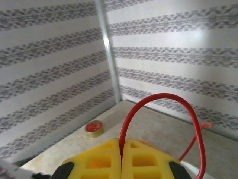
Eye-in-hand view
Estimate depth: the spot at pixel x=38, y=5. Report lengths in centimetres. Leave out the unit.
64.3

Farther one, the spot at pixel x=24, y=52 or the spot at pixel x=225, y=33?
spot at pixel x=24, y=52

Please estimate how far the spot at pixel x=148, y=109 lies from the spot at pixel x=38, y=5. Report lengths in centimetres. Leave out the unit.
77.2

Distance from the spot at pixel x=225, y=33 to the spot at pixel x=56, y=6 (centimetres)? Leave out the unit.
72.3

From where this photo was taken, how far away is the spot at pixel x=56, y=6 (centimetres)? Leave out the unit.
68.9

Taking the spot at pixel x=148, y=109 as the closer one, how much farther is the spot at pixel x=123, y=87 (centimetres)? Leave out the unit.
14.5

